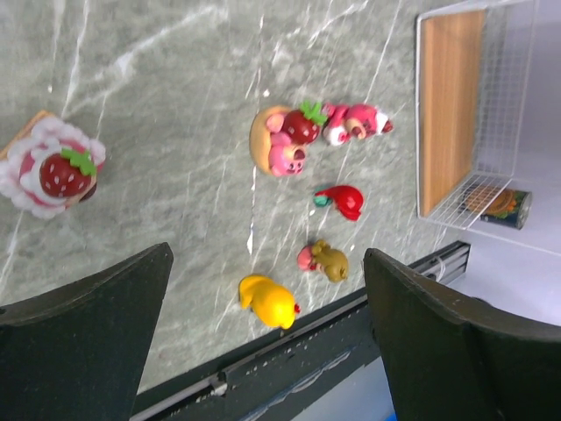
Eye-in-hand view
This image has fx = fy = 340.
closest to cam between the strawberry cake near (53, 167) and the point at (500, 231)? strawberry cake near (53, 167)
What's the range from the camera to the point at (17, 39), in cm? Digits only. 18.4
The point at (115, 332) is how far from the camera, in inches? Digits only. 4.0
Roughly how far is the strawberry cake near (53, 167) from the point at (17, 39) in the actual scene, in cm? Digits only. 9.0
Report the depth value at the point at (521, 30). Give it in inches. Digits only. 24.3
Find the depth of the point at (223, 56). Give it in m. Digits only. 0.268
